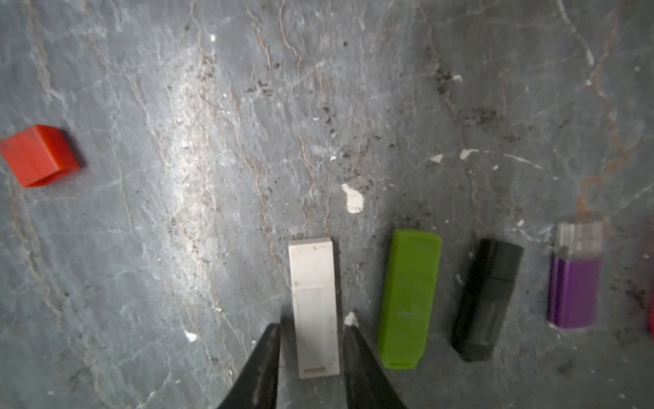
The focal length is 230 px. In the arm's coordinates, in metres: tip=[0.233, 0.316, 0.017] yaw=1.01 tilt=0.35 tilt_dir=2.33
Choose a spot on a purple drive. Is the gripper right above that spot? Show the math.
Purple drive: pixel (577, 240)
Going straight down, the gripper lands at: (317, 330)
Gap right in the image ≈ 0.116 m
Gap up in the image ≈ 0.036 m
Image right, in the arm's axes = (cos(yaw), sin(yaw)) = (cos(1.01), sin(1.01)) = (0.532, 0.847)
Image up, in the arm's axes = (-sin(yaw), cos(yaw)) = (-0.847, 0.532)
Move = gap right × image right + gap up × image up = 0.116 × (0.532, 0.847) + 0.036 × (-0.847, 0.532) = (0.031, 0.117) m
Target = tip + move = (0.233, 0.316) + (0.031, 0.117) = (0.264, 0.433) m
Distance to move = √(0.031² + 0.117²) = 0.121 m
Lined up (within 0.02 m)? 0.121 ≥ 0.02, so no
